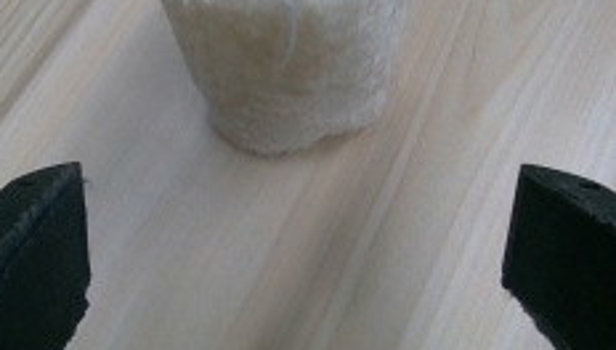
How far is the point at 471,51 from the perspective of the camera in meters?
0.20

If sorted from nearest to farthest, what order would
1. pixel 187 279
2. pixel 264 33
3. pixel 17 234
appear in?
1. pixel 17 234
2. pixel 264 33
3. pixel 187 279

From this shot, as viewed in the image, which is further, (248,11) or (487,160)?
(487,160)

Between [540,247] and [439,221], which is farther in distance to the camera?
[439,221]

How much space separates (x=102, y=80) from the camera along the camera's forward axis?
19.5 centimetres

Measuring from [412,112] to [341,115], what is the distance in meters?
0.04

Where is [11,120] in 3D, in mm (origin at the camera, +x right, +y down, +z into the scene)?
(-102, -19, 188)

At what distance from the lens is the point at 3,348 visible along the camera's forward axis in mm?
65

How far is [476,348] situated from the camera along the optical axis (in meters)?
0.17

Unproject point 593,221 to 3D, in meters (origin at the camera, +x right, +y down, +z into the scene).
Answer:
(0.039, 0.006, 0.083)

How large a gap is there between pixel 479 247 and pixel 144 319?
104 mm

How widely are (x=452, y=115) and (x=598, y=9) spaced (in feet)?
0.23

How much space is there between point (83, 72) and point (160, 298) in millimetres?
84

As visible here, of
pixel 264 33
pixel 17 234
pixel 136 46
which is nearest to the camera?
pixel 17 234

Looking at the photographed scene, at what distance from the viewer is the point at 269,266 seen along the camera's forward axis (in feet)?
0.58

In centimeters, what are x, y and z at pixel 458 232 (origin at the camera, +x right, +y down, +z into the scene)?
(4.6, 1.7, 18.4)

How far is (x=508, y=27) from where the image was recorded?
20.9 cm

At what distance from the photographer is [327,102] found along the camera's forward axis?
0.498 feet

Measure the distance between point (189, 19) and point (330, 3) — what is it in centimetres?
3.2

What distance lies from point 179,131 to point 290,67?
7.4 cm

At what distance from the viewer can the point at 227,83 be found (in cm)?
14.4

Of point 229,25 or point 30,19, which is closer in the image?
point 229,25

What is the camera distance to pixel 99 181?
183mm
